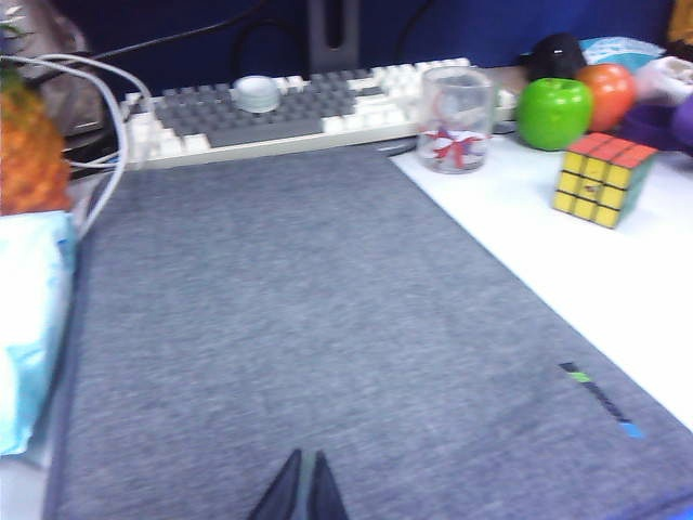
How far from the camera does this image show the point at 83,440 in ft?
0.739

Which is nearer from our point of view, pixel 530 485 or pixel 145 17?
pixel 530 485

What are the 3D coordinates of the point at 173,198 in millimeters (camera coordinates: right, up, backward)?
(-156, 54, -421)

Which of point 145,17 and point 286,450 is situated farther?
point 145,17

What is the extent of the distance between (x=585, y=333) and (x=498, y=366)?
0.094 m

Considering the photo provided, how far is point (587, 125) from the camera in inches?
21.56

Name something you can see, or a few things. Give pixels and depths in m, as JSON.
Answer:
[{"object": "grey sleeve", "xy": [325, 347], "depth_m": 0.273}]

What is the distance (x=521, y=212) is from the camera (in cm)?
45.2

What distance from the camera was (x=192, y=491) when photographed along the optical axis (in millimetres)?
204

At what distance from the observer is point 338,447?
0.220 meters

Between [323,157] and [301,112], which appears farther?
[301,112]

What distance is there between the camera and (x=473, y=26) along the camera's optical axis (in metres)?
0.702

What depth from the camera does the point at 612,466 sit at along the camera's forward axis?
210 mm

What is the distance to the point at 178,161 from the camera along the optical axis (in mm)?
484

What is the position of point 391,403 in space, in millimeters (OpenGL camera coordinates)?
(17, -69, -240)

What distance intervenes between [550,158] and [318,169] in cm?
26.6

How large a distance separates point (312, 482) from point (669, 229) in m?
0.383

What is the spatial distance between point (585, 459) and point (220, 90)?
0.524m
